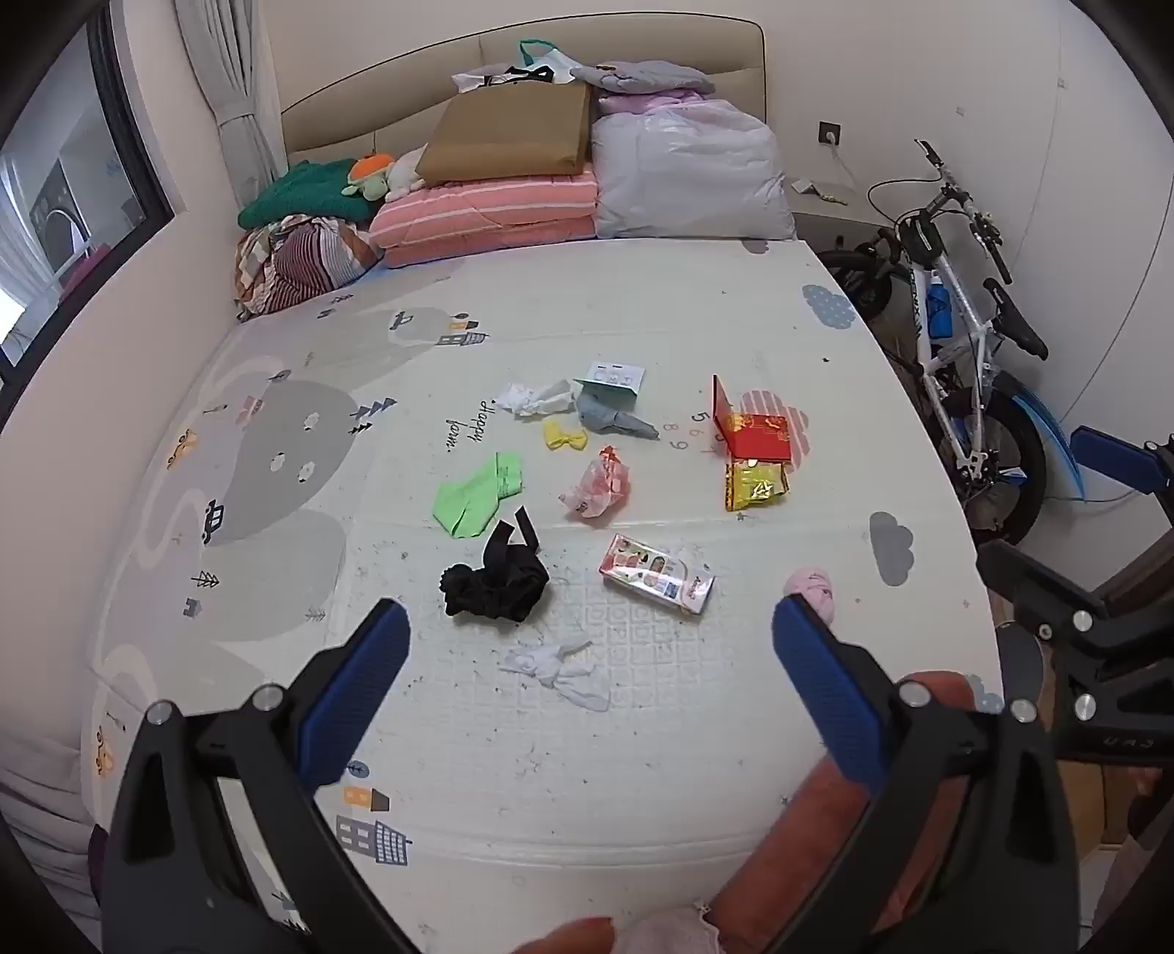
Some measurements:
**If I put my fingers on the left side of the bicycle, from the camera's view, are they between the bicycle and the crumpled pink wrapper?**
yes

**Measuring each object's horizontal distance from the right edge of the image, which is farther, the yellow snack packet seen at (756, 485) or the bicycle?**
the yellow snack packet

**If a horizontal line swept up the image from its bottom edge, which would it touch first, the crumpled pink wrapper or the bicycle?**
the crumpled pink wrapper

